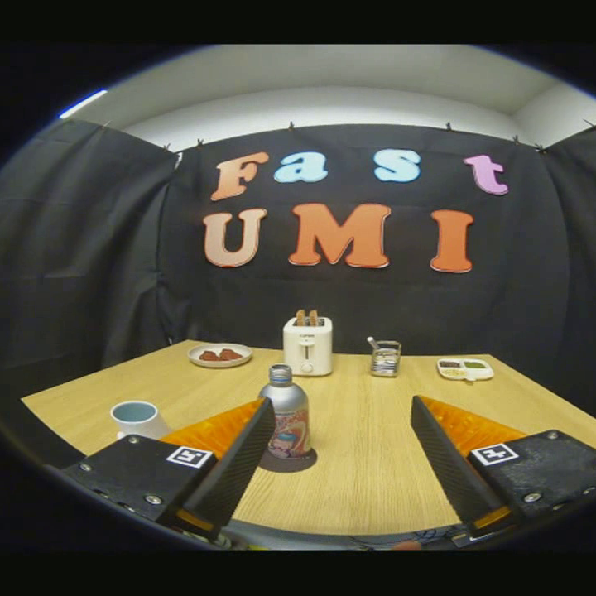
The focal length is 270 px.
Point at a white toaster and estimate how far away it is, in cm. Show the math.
Location: (308, 345)
Edges: (283, 346), (332, 346)
Span in the image = 332 - 283 = 49 px
Physical span ≈ 14.1 cm
Depth = focal length × physical span / span in the image = 270 × 14.1 / 49 = 77.7 cm
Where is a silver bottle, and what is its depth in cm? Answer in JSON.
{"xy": [286, 414], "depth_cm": 33.1}
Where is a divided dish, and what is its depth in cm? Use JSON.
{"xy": [465, 368], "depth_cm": 76.5}
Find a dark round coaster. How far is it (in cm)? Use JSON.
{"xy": [288, 464], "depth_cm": 33.0}
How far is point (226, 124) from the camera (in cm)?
116.5
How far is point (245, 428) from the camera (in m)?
0.108
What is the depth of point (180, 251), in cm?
110.0
